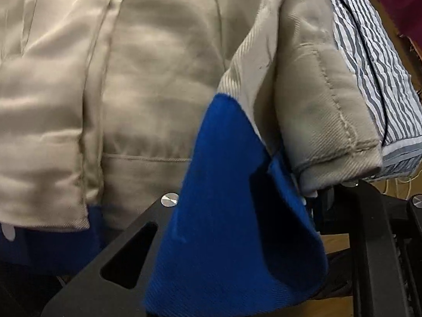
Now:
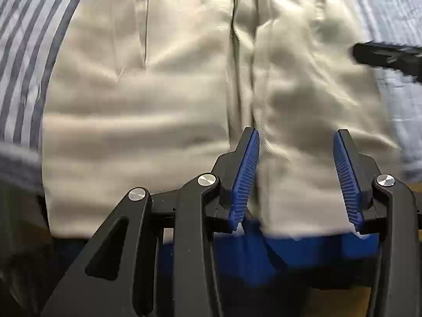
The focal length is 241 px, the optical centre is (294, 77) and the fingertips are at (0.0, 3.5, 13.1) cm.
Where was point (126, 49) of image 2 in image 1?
[12, 36]
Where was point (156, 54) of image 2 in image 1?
[34, 41]
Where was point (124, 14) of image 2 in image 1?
[16, 4]
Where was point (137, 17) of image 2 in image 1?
[26, 7]
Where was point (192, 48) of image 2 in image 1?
[62, 33]
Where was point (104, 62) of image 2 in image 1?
out of view
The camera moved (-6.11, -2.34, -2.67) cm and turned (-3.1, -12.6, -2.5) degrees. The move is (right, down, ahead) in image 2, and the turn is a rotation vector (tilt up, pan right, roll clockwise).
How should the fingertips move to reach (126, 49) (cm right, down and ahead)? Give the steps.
In image 1: (12, 36)
Lens distortion: too large to triangulate
Depth: about 13.9 cm
Right of the camera: about -11.8 cm
Down from the camera: about -2.0 cm
Offset = (right, down, depth) - fingertips = (-11.8, -2.0, 13.9) - (0.0, 3.5, 13.1) = (-11.8, -5.5, 0.8) cm
Between the fingers? no
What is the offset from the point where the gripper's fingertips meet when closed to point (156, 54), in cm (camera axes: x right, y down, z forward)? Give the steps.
In image 1: (34, 41)
Lens distortion: too large to triangulate
Depth: about 14.9 cm
Right of the camera: about -9.7 cm
Down from the camera: about -1.6 cm
Offset = (right, down, depth) - fingertips = (-9.7, -1.6, 14.9) - (0.0, 3.5, 13.1) = (-9.7, -5.1, 1.8) cm
Between the fingers? no
